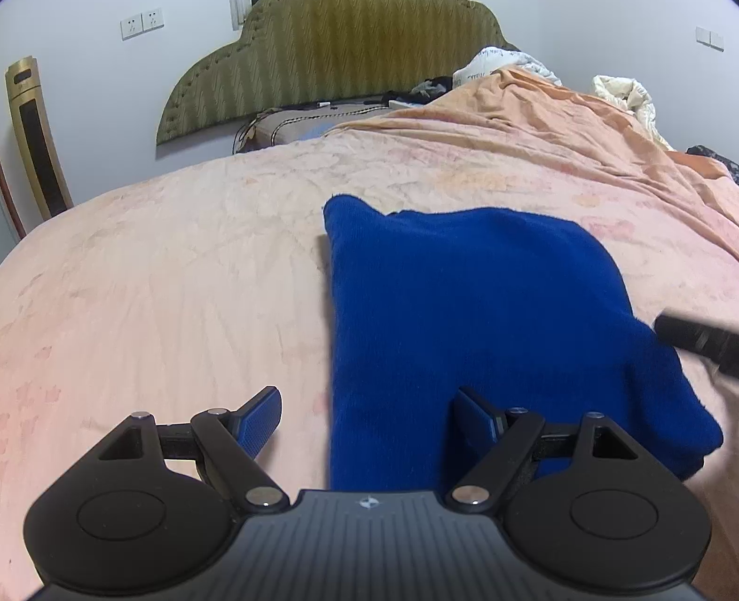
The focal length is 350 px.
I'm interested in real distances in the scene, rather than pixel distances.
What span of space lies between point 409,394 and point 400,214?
21.1 cm

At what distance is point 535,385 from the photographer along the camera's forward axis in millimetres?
154

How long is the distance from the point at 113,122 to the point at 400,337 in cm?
144.0

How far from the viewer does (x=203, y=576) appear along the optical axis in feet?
0.119

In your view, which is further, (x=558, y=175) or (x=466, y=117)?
(x=466, y=117)

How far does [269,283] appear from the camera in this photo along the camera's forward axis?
27.1 centimetres

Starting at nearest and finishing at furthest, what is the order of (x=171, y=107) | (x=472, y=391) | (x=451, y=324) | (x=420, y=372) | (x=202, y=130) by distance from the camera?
(x=472, y=391), (x=420, y=372), (x=451, y=324), (x=171, y=107), (x=202, y=130)

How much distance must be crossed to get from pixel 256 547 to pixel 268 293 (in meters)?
0.228

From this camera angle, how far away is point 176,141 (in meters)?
1.131

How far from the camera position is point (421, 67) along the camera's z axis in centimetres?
140.6

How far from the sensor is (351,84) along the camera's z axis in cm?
132.0

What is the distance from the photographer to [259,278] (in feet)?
0.906

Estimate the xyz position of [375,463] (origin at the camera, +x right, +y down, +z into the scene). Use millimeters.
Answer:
(2, 63, 126)

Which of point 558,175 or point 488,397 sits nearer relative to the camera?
point 488,397

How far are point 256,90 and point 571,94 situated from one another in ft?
3.653

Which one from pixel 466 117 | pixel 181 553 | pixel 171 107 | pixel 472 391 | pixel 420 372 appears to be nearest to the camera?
pixel 181 553

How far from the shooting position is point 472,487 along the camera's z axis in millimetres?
61

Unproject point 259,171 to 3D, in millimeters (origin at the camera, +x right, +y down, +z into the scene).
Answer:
(-168, -199, 498)

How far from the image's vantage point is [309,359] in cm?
20.7

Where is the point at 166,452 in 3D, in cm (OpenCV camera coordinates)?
(-5.9, 4.3, 8.2)

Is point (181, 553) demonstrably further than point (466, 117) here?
No

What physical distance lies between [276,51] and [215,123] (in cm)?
37.5

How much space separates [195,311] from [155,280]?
81 mm
